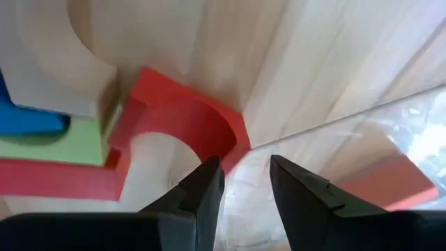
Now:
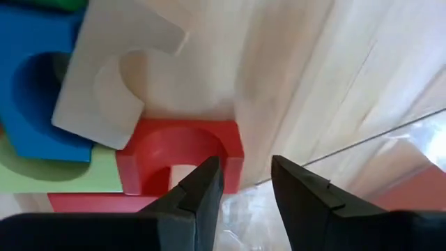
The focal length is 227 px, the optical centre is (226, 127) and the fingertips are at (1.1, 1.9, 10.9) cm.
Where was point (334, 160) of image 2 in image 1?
[306, 140]
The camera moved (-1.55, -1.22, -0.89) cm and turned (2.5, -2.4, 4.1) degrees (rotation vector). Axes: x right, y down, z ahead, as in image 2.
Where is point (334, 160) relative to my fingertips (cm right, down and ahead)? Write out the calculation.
In image 1: (306, 140)
Lens distortion: small
With the camera's turn undone = (306, 140) rotated by (-2.5, 2.4, -4.1) degrees = (318, 144)
Disparity in x = 318 - 334 = -16 px
Pixels from centre = 318 - 226 = 92 px
Depth = (focal length * move right - pixels from centre * move ahead) / disparity = (227 * (-1.55) - 92 * (-0.89)) / (-16) = (-351.85 - (-81.88)) / (-16) = -269.97 / (-16) = 16.9 cm
Right of the camera = (x - centre x) * depth / focal length = (334 - 226) * 16.9 / 227 = 8.0 cm
Down from the camera = (y - centre y) * depth / focal length = (160 - 127) * 16.9 / 227 = 2.5 cm
From the fingertips = (right, down, depth) - fingertips = (8.0, 2.5, 16.9) - (1.1, 1.9, 10.9) = (6.9, 0.6, 6.0) cm
Between the fingers? no
